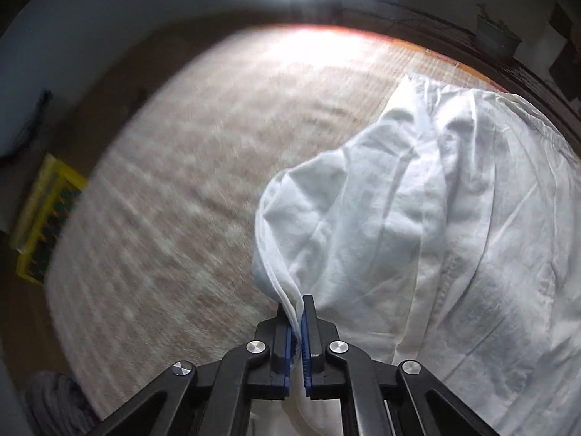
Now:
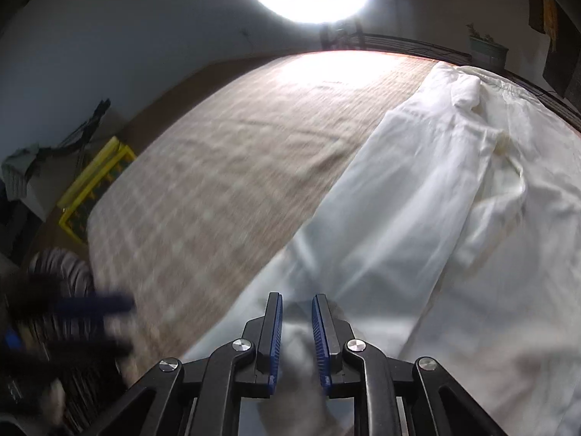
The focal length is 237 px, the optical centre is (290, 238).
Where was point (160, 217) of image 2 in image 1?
[133, 363]
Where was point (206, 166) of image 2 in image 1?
[163, 296]
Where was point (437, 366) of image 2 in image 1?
on the gripper
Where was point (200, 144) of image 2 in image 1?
[143, 235]
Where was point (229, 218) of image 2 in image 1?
hidden
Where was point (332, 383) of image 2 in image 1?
on the gripper
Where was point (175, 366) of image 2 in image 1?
on the gripper
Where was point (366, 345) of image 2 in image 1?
on the gripper
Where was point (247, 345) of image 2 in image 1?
on the gripper
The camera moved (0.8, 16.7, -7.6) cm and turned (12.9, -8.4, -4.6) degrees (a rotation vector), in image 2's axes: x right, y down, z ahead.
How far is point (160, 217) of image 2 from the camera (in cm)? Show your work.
In image 1: (133, 363)
Lens distortion: too large to triangulate
Depth ≈ 23.3 cm
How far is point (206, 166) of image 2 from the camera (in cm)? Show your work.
In image 1: (163, 296)
Lens distortion: too large to triangulate
Depth ≈ 25.6 cm
